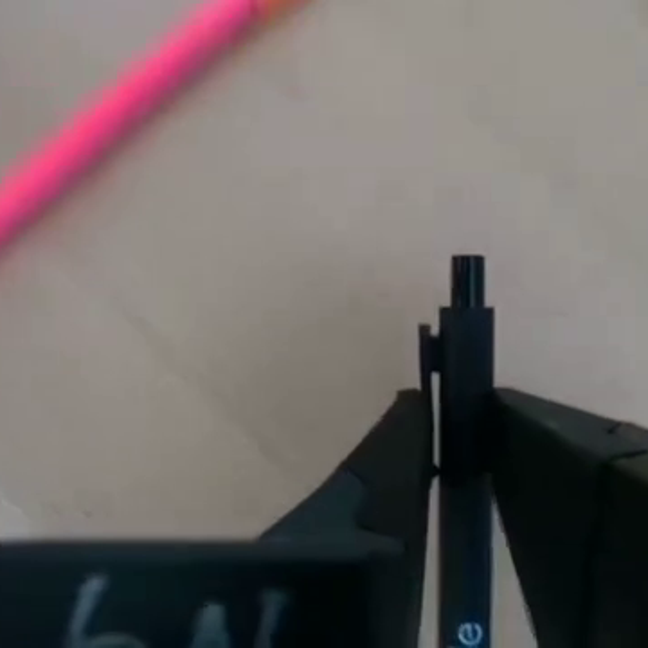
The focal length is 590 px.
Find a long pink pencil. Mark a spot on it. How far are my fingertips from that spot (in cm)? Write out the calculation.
Where the fingertips would meet: pixel (458, 424), depth ≈ 10.9 cm
Long pink pencil: pixel (47, 173), depth ≈ 14.0 cm
Forward = object depth − fingertip depth = 14.0 − 10.9 = 3.1 cm
Right of the fingertips ≈ -9.6 cm
Down from the fingertips ≈ -5.5 cm
Distance = √(forward² + right² + down²) = √(3.1² + (-9.6)² + (-5.5)²) = 11.5 cm
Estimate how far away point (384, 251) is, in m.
0.148
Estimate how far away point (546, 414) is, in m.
0.087
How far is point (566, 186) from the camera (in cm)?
15.2
